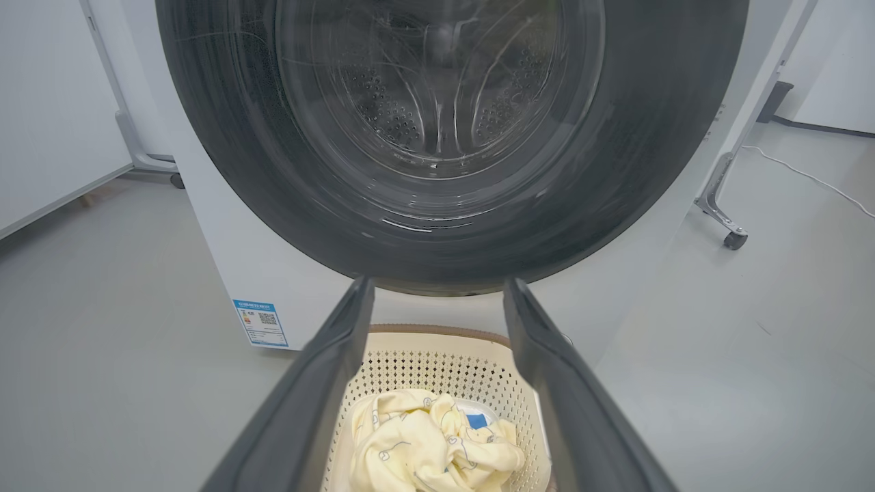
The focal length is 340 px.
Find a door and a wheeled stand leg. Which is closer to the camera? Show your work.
Door: at (273, 171), depth ≈ 35.3 cm
Wheeled stand leg: at (724, 218), depth ≈ 98.7 cm
Compare the depths: 35.3 < 98.7
Closer: door
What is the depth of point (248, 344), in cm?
60.6
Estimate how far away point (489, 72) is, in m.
0.34
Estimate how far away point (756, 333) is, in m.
0.69
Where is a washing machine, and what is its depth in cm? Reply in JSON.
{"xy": [240, 273], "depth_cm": 47.0}
